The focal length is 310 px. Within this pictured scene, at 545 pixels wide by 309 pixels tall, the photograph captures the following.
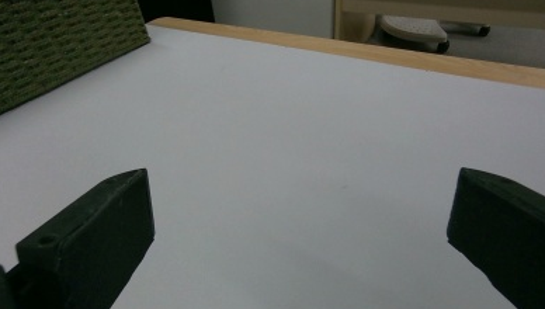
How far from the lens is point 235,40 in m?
0.503

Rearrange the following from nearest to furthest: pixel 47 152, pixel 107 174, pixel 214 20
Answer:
pixel 107 174
pixel 47 152
pixel 214 20

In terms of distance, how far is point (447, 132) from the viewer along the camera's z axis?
0.926 feet

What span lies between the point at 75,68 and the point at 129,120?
17.2 centimetres

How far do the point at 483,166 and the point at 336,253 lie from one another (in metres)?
0.148

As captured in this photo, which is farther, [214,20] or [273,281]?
[214,20]

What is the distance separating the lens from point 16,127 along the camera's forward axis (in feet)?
1.193

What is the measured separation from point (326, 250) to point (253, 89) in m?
0.232

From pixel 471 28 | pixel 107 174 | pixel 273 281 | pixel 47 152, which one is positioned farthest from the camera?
pixel 471 28

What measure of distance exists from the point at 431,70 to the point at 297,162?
0.259 m

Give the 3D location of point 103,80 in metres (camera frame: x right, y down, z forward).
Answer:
(-0.241, -0.105, 0.434)

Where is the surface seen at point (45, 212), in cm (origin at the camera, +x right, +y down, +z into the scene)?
(-19.3, 4.9, 25.6)

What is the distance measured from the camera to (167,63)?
0.458 metres

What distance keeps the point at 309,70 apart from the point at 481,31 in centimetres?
188.9

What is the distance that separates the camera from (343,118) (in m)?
0.314

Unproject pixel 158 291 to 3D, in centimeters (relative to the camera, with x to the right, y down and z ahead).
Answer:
(-7.4, 8.9, 19.6)

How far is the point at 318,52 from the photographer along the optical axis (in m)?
0.434

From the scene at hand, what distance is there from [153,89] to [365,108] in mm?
269

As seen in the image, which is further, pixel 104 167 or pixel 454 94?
pixel 454 94

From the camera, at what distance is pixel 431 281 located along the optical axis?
0.601 ft

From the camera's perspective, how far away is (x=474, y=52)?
1648mm

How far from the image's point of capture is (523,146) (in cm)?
25.8
